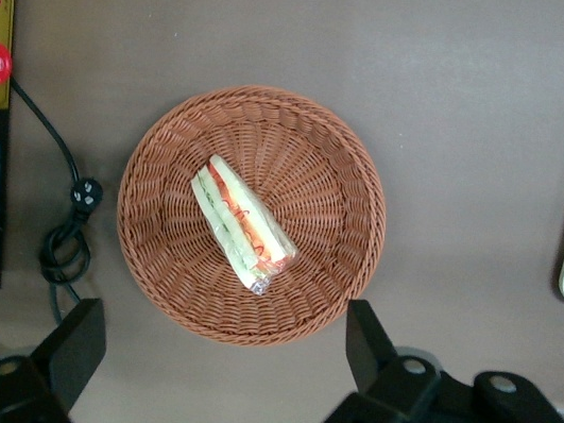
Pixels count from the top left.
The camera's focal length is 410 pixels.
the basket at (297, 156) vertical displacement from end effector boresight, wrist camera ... Up: 2.0 cm.
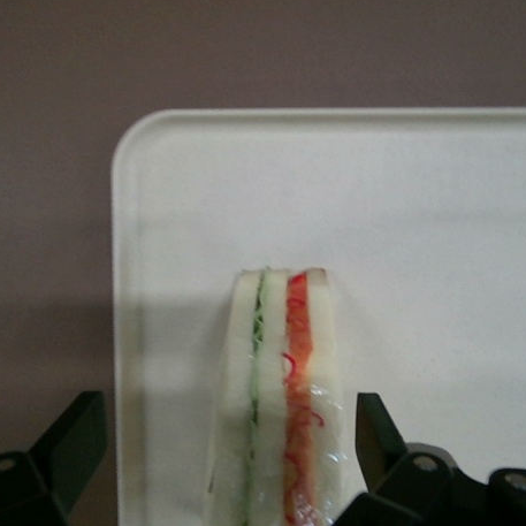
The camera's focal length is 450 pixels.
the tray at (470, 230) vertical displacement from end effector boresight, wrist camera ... Up: 5.3 cm.
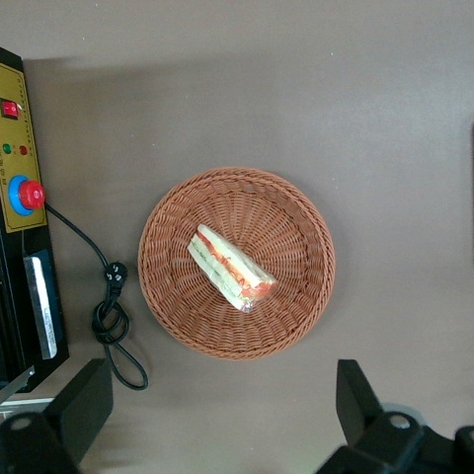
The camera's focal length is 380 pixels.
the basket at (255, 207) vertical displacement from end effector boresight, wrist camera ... Up: 3.3 cm.
